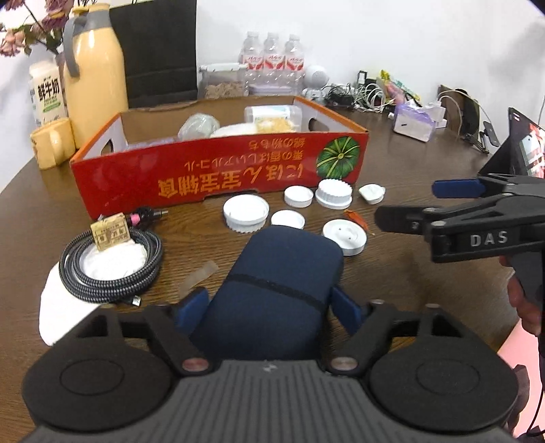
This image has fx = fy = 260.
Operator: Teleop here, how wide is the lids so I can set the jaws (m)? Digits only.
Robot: 0.040
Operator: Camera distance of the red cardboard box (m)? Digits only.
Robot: 0.249
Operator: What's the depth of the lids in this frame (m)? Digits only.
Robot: 0.225
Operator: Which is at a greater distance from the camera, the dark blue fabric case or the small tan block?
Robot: small tan block
